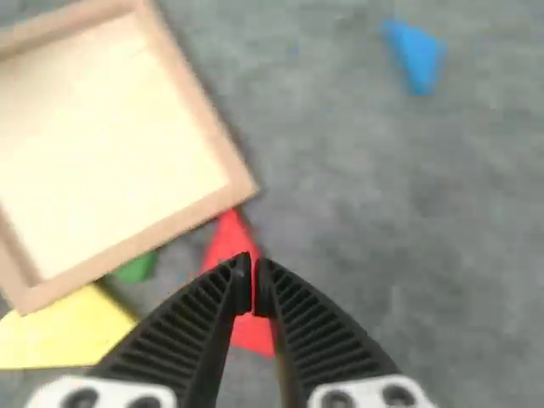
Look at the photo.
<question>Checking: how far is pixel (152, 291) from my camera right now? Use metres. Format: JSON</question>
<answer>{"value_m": 0.192}</answer>
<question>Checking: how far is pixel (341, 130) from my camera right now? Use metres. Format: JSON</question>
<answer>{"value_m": 0.216}</answer>
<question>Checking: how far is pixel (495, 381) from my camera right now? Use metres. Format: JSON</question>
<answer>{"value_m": 0.219}</answer>
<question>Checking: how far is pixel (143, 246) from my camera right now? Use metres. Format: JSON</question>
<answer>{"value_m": 0.177}</answer>
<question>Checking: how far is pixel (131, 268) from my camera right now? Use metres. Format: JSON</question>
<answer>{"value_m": 0.183}</answer>
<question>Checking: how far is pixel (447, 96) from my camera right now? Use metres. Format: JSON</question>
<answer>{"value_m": 0.230}</answer>
